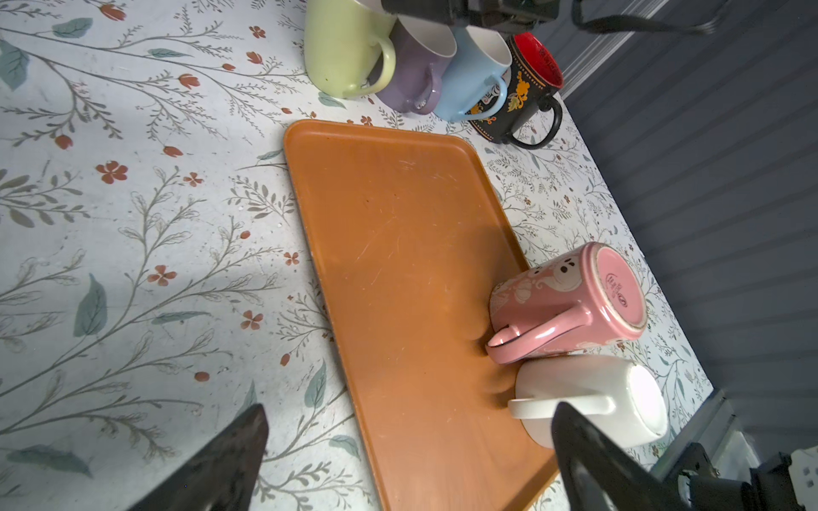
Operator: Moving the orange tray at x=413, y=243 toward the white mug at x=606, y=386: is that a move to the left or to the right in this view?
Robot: right
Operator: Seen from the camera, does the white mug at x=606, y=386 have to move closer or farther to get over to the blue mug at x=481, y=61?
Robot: farther
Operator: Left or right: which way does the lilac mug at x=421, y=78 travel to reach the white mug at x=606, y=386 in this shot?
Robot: right
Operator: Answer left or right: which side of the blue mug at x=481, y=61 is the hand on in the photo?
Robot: left
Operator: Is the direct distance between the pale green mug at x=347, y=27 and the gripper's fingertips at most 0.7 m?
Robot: yes
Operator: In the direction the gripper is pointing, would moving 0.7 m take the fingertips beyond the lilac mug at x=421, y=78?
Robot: yes
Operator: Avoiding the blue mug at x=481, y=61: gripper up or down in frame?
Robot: down
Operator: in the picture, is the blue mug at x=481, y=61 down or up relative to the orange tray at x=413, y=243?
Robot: up
